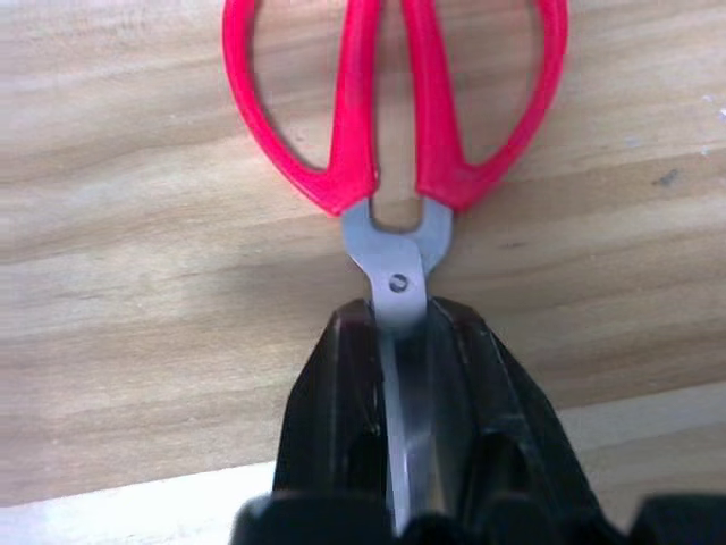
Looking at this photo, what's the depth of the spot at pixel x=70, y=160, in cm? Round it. Estimated at 12 centimetres.
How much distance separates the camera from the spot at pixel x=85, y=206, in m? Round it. Maybe 0.12 metres.
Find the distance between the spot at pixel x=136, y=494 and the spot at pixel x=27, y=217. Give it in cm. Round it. Approximately 8 centimetres.
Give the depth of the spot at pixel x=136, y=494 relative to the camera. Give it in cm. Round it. Its depth is about 10 centimetres.
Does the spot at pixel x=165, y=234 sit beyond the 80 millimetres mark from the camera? yes
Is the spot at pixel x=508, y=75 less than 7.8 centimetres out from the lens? no
